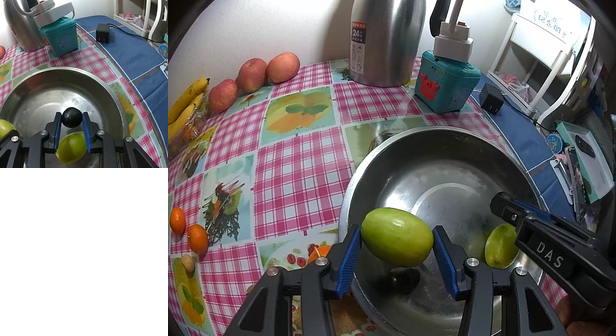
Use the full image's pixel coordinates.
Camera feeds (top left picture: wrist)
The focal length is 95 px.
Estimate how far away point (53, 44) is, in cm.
20.2
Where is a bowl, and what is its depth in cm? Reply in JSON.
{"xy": [43, 75], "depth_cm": 18.2}
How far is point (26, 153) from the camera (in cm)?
6.3
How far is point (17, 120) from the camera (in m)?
0.17
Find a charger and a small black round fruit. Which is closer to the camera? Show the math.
Charger: pixel (102, 33), depth ≈ 21.4 cm
Small black round fruit: pixel (72, 117), depth ≈ 11.6 cm
Depths: 11.6 < 21.4
Answer: small black round fruit
